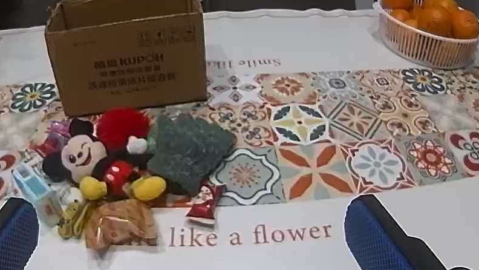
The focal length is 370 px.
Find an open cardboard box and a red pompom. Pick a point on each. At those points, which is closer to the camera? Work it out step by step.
Open cardboard box: pixel (127, 56), depth ≈ 54.2 cm
Red pompom: pixel (123, 127), depth ≈ 48.6 cm
Depths: 48.6 < 54.2
Closer: red pompom
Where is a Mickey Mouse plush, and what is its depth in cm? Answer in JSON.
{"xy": [104, 162], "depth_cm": 44.5}
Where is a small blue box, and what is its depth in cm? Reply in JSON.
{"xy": [32, 187], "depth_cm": 39.9}
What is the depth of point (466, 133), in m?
0.479
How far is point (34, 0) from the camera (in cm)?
94.6
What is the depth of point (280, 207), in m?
0.419
